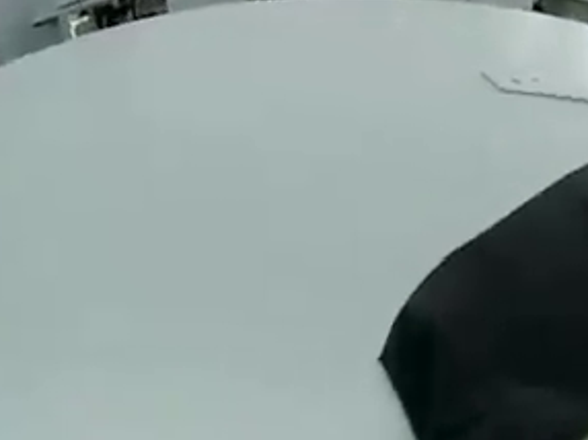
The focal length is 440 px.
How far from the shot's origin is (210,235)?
242 mm

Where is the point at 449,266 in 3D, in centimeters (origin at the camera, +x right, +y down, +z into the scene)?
(7.7, 2.1, 20.4)

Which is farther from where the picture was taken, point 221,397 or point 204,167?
point 204,167

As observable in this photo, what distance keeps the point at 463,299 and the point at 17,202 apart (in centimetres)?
33.1

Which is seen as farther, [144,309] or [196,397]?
[144,309]

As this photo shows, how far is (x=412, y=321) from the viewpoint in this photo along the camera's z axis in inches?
6.97

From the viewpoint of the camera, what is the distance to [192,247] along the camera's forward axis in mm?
235

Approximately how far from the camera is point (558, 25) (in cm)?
79.5

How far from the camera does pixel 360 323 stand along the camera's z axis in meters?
0.19

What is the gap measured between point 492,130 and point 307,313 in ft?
0.81

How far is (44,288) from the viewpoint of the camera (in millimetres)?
221

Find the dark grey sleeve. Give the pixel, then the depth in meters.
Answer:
(541, 325), 0.171 meters

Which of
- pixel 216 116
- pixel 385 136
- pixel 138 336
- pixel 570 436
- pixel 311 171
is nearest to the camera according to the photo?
pixel 570 436

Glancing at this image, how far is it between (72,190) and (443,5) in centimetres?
83.8

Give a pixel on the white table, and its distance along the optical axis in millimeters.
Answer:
[151,202], 275 millimeters

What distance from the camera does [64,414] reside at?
15.7 centimetres

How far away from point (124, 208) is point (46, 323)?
98 mm

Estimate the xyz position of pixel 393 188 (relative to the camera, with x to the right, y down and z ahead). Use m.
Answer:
(0.062, -0.021, 0.267)

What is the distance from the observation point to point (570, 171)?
286 mm
